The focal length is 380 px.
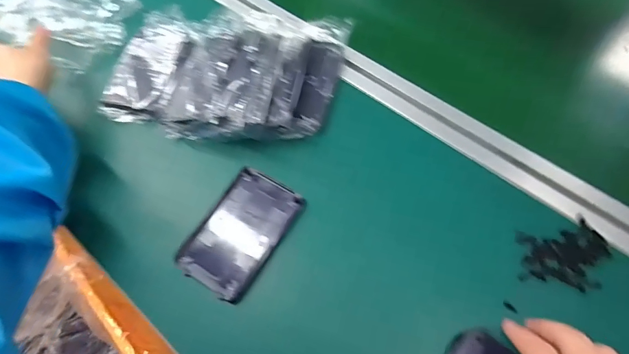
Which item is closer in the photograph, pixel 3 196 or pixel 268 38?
pixel 3 196

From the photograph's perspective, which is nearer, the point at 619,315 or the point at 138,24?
the point at 619,315

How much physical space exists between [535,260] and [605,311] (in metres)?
0.060

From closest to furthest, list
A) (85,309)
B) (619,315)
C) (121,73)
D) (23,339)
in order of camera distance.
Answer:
1. (619,315)
2. (121,73)
3. (85,309)
4. (23,339)

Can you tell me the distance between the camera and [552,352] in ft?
0.764

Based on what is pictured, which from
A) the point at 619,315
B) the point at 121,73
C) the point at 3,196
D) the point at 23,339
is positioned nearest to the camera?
the point at 3,196

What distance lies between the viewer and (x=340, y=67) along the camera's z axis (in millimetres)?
420

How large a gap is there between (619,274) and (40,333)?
3.370 feet

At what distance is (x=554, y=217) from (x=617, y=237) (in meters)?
0.053

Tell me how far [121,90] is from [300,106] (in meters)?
0.194

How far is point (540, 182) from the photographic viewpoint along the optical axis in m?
0.358

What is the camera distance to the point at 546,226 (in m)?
0.340

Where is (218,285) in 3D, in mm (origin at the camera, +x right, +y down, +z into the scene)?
(-81, 92, 326)

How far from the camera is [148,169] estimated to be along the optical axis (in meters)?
0.398

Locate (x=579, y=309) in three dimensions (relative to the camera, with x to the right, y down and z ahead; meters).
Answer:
(0.211, 0.106, 0.307)

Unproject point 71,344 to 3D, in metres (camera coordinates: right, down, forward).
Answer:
(-0.529, 0.366, 0.839)

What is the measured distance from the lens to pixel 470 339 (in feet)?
0.966

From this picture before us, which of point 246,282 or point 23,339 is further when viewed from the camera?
point 23,339

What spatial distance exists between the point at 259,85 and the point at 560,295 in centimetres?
32.0

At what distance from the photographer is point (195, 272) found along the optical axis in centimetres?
33.1

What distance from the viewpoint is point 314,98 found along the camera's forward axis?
0.389 metres

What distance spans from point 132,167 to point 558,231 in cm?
40.7

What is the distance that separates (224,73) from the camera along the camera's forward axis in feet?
1.246
